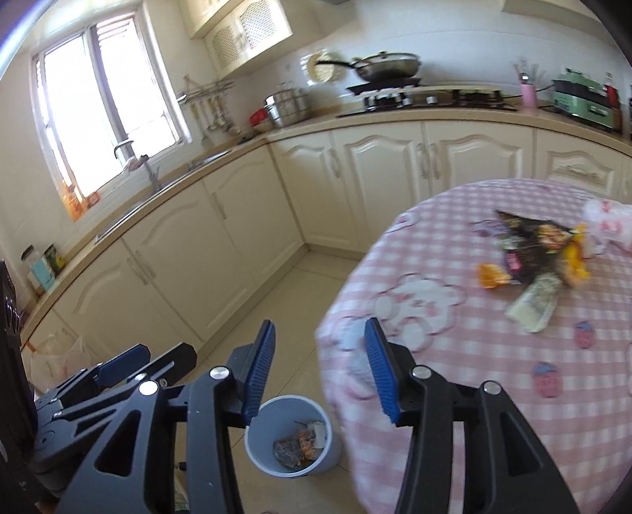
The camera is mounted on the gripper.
> From where the camera stands, is pixel [207, 384] or pixel [295, 342] closer? Reply in plain English.
Of pixel [207, 384] and pixel [295, 342], the one in front from the camera's view is pixel [207, 384].
> What is the direct line distance between pixel [417, 245] and pixel [141, 317], in cm? Reply in plain English.
The Euclidean distance from pixel [417, 245] to pixel [141, 317] measures 107.2 cm.
> Camera-wise, pixel [417, 245] or pixel [141, 317], which is closer? Reply in plain English.
From the camera's viewpoint, the closer of pixel [417, 245] and pixel [141, 317] is pixel [417, 245].
> Range to pixel [170, 101], in cm? Reply in plain English.
The depth of pixel [170, 101] is 124.8 cm.
> What distance separates pixel [281, 316] from the camera, in cm? Reply in plain English.
Looking through the camera, pixel [281, 316] is about 124.8 cm away.
> Pixel [131, 181] is how far from the camera, in cm? Reply in plain English.
Relative to the camera, pixel [131, 181] sits at a depth of 112.8 cm.
> From pixel [131, 181], how far is pixel [281, 316], in cm? Reply in plain English.
The distance from pixel [131, 181] to pixel [281, 316] is 121.7 cm.
